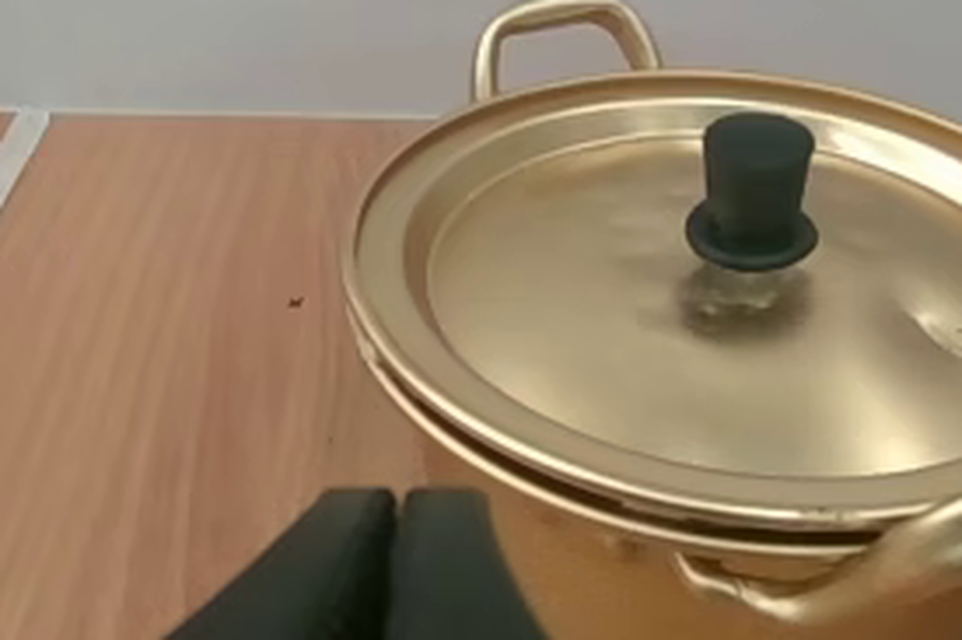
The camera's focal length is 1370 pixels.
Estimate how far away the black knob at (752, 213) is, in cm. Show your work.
Physical size ≈ 3.2 cm
Opposite edges: (752, 113), (752, 271)
Size in pixels = 271 − 113 = 158 px
Distance = focal length × physical size ÷ size in pixels = 1370 × 3.2 ÷ 158 = 27.7 cm
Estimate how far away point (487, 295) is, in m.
0.280
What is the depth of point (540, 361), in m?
0.262
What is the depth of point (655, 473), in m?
0.231
